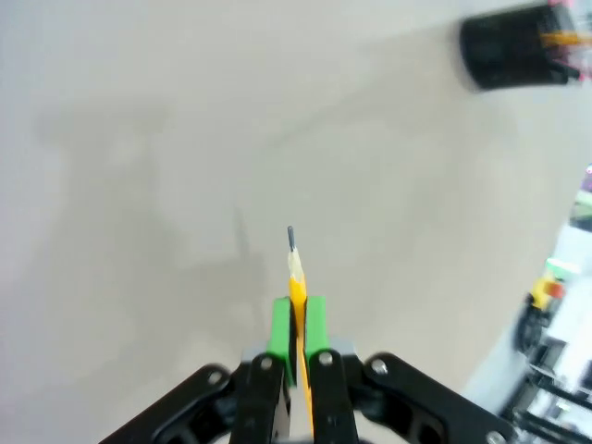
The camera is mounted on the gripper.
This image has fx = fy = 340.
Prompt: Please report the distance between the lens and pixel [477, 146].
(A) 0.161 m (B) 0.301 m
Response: B

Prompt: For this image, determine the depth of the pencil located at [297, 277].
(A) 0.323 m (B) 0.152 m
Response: B

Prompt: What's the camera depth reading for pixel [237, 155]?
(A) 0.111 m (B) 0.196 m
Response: B

